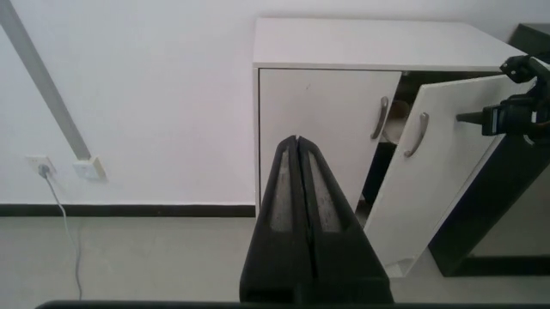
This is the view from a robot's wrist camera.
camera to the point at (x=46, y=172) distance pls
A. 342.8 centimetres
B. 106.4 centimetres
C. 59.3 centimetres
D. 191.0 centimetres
B
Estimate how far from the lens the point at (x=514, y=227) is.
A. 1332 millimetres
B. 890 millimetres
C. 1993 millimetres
B
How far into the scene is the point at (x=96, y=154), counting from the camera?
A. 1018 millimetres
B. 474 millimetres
A
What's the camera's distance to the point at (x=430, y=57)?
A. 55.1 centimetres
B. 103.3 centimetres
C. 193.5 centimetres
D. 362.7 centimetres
A
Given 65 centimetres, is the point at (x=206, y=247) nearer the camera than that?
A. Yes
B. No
B
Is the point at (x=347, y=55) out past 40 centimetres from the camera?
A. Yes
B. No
A
